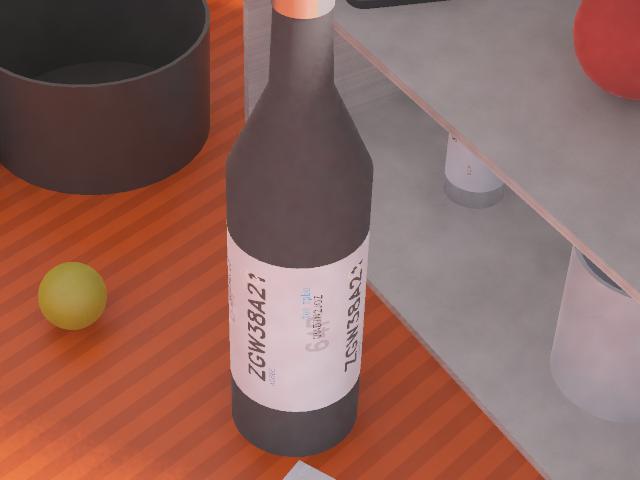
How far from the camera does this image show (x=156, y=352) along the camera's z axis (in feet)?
2.781

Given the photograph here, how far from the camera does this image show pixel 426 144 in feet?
3.295

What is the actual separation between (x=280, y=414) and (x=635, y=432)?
0.698 ft

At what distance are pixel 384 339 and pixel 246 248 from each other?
0.638ft

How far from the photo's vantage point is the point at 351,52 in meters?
0.990

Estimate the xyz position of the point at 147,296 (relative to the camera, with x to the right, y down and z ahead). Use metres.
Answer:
(-0.113, 0.037, 0.885)

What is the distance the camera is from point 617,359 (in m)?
0.774

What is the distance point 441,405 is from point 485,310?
0.274ft

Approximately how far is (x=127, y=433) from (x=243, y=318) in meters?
0.122

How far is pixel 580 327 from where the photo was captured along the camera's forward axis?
30.77 inches

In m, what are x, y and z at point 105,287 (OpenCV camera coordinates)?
(-0.135, 0.030, 0.854)

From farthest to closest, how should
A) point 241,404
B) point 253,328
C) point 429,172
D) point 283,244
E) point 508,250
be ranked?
1. point 429,172
2. point 508,250
3. point 241,404
4. point 253,328
5. point 283,244

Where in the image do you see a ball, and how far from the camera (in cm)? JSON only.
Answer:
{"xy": [72, 295], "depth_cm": 83.2}

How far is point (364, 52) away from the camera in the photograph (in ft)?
2.608

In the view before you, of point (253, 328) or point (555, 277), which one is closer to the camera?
point (253, 328)

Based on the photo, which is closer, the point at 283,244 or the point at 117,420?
the point at 283,244

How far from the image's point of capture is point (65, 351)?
2.777 feet

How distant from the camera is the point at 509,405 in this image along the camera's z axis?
814 millimetres
